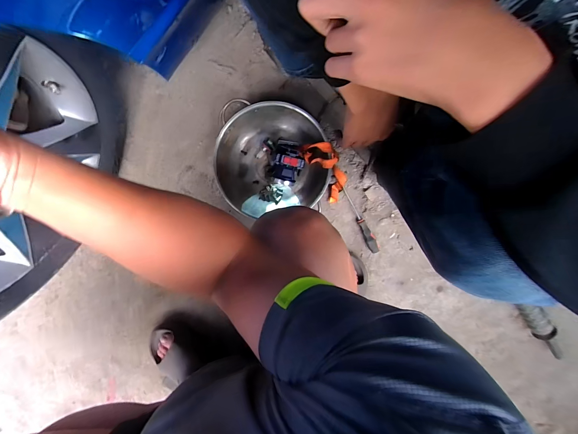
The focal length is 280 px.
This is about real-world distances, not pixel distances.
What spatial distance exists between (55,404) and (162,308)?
1.197ft

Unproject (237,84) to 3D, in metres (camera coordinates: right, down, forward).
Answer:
(-0.123, -0.316, 0.667)

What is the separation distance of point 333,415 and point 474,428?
80 mm

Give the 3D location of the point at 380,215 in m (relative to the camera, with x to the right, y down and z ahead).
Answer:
(0.239, -0.004, 0.727)

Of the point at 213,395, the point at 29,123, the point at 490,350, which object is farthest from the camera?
the point at 490,350

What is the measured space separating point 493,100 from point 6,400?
44.89 inches

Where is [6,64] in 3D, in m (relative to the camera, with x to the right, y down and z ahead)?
(-0.362, -0.196, 0.358)

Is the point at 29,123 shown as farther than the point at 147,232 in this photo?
Yes

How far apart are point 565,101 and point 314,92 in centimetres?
53.9

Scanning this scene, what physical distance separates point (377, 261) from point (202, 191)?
1.588ft

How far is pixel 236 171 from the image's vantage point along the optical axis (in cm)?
67.5

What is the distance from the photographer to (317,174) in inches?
26.38

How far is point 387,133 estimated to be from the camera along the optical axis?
39.8 cm

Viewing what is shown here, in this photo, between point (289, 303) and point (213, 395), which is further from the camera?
point (213, 395)

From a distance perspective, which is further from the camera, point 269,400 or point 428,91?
point 269,400

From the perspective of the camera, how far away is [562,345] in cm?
74.7

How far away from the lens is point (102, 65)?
485 mm

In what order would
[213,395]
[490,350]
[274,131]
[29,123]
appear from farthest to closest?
1. [490,350]
2. [274,131]
3. [29,123]
4. [213,395]

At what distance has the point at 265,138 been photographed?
2.215 feet

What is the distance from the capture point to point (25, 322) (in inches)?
27.22

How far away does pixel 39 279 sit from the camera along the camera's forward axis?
55.8cm

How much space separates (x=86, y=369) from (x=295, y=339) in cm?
78.2

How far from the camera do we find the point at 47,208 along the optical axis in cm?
24.3
